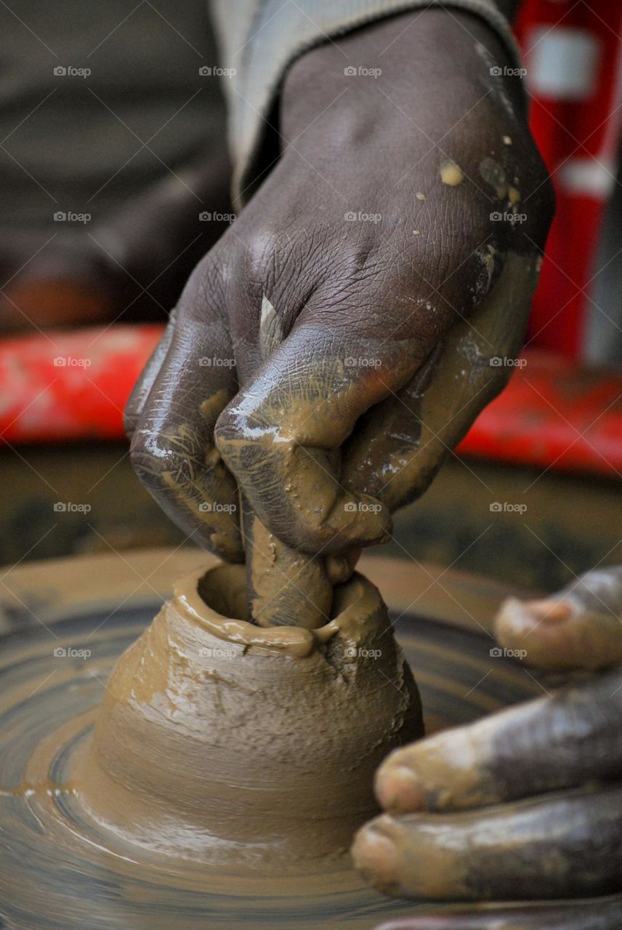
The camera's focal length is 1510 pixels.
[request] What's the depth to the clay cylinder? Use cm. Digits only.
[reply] 40.3
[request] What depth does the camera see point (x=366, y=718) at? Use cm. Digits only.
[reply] 41.0
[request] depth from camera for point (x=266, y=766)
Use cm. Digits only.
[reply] 40.1
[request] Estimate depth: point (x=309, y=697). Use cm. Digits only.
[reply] 40.6
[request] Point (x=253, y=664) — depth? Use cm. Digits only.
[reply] 40.5
